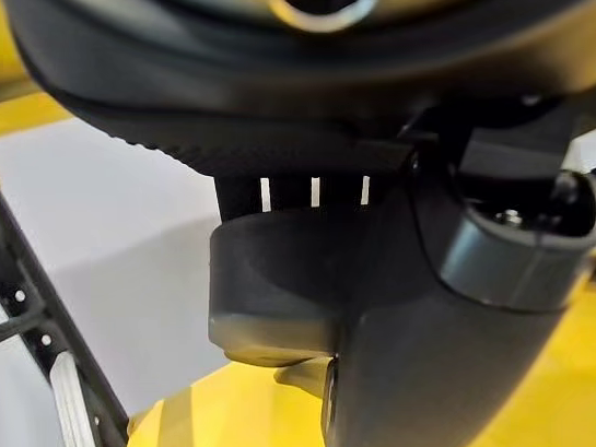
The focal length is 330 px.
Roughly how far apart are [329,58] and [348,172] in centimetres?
3.1

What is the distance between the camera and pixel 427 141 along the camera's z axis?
0.197ft

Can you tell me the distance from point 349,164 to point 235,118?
26 mm

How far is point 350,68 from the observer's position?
53mm

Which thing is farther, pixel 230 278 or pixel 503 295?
pixel 230 278

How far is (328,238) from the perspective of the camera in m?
0.08

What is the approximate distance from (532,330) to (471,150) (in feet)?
0.11

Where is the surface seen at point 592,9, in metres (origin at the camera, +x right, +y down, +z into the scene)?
(0.039, -0.029, 0.043)

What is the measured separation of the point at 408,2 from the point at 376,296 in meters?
0.05

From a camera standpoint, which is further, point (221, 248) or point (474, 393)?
point (221, 248)

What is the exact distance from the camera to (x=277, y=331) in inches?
3.31

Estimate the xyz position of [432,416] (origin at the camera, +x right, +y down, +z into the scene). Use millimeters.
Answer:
(30, 44, 71)

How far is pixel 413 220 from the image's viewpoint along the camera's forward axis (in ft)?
0.20

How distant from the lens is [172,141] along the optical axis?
2.70 inches

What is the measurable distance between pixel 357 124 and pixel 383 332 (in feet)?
0.14

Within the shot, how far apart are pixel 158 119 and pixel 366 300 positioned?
55mm

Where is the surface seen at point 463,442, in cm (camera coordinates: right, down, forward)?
(3.9, 5.2, 7.4)

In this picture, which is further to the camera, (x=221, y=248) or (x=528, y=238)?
(x=221, y=248)

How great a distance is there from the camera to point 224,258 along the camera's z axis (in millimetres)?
93

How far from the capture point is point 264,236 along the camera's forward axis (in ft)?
0.30

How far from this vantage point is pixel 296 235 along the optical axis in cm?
8.8
